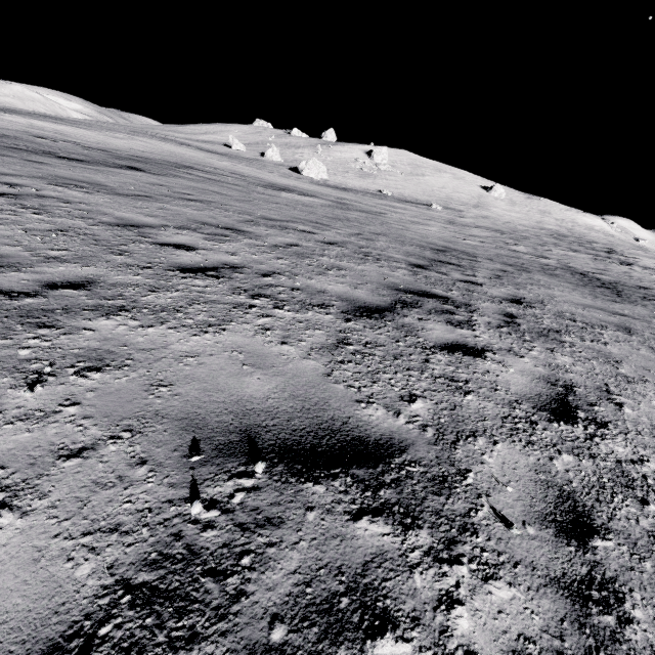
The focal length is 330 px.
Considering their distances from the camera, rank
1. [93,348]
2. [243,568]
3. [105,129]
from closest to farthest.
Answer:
[243,568]
[93,348]
[105,129]

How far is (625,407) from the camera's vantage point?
125 inches

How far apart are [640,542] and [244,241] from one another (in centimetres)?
590

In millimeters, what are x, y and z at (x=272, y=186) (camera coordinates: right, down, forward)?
(-3187, -8191, 19062)

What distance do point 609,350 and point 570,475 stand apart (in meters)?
3.80

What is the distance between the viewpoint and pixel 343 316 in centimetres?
370

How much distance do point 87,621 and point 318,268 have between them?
4.77 metres

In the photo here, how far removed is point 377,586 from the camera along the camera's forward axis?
1.26 m

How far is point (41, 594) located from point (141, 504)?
1.19 ft

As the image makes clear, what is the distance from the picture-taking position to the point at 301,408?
83.2 inches

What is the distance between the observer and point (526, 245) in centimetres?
2286

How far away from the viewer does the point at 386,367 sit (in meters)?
2.85

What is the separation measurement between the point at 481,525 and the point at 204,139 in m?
79.0

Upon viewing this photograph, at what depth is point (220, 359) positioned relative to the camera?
2412mm

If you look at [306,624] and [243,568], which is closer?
[306,624]

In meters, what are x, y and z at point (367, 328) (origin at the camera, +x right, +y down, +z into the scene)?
(0.44, 0.01, 3.56)

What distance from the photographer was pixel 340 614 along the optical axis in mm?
1155

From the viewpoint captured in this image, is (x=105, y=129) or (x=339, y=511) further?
(x=105, y=129)

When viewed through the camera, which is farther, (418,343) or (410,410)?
(418,343)

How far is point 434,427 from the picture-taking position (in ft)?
7.36

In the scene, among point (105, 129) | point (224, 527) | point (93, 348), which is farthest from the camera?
point (105, 129)

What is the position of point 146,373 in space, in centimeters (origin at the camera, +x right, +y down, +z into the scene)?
(-116, 29, 210)

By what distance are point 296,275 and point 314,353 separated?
206 centimetres
